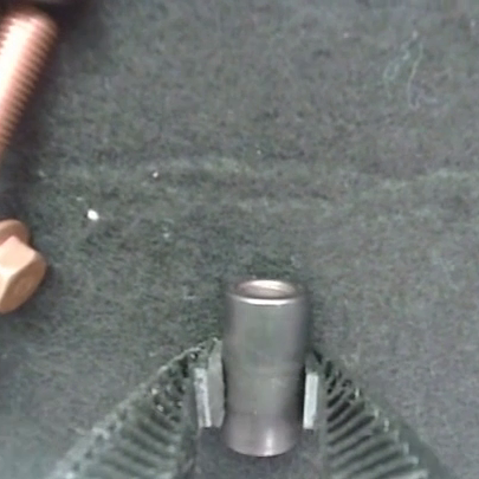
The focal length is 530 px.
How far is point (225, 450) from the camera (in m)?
0.131
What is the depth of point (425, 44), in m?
0.101
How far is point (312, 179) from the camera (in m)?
0.110
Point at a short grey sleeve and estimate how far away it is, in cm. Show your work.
Location: (266, 344)
Edges: (257, 456), (269, 279)
Span in the image = √((269 − 257)² + (456 − 279)²) = 177 px
True span ≈ 3.8 cm
Distance = focal length × true span / span in the image = 530 × 3.8 / 177 = 11.4 cm
